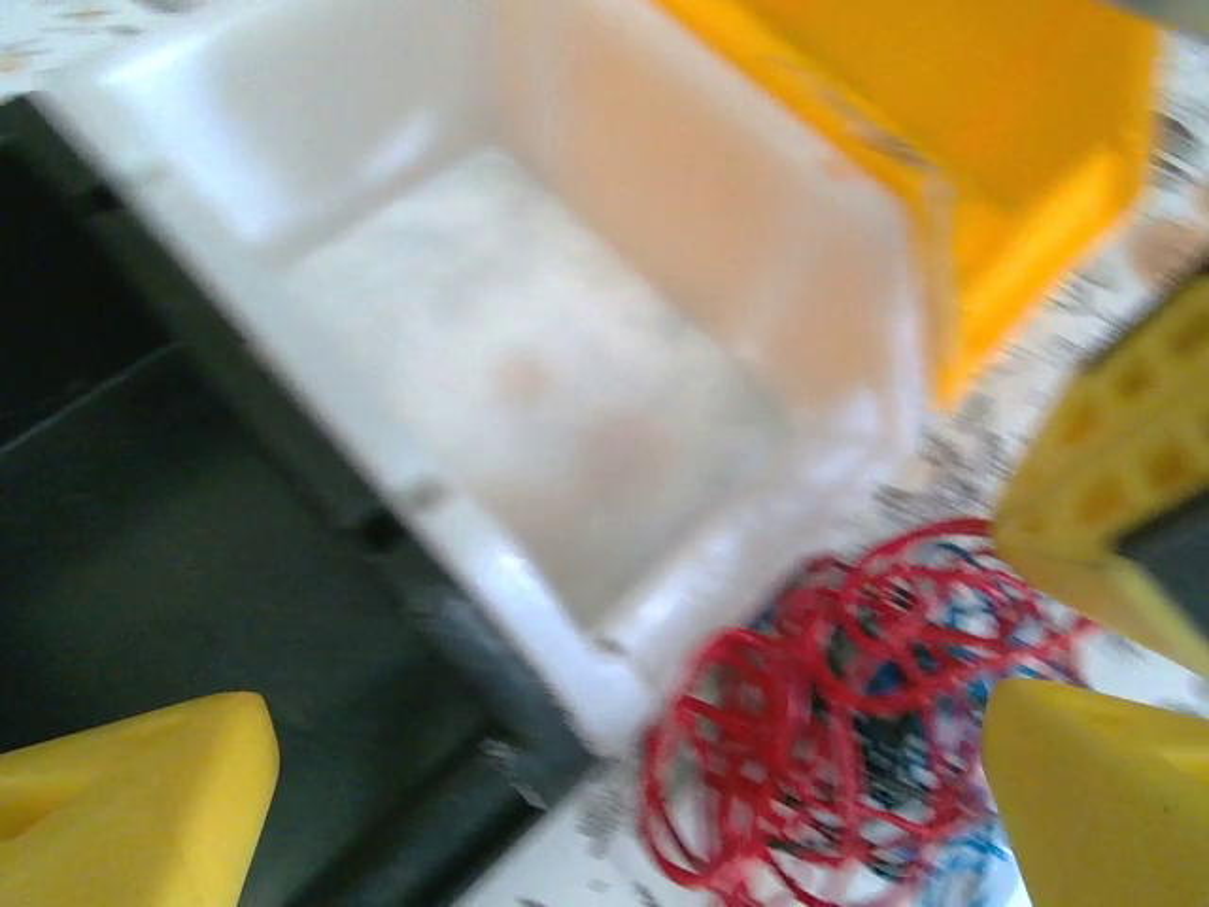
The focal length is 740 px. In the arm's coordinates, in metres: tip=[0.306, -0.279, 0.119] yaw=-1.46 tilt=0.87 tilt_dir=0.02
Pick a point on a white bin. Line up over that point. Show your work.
White bin: at (548, 378)
Spot straight below the gripper: (594, 743)
Gap right in the picture ≈ -0.011 m
Gap up in the picture ≈ 0.104 m
Picture right, in the arm's axes = (cos(yaw), sin(yaw)) = (cos(-1.46), sin(-1.46)) = (0.111, -0.994)
Picture up, in the arm's axes = (-sin(yaw), cos(yaw)) = (0.994, 0.111)
Move = gap right × picture right + gap up × picture up = -0.011 × (0.111, -0.994) + 0.104 × (0.994, 0.111) = (0.102, 0.022) m
Target = tip + move = (0.306, -0.279) + (0.102, 0.022) = (0.408, -0.257) m
Length of the move = √(0.102² + 0.022²) = 0.104 m
Already lined up (within 0.02 m)? 0.104 ≥ 0.02, so no
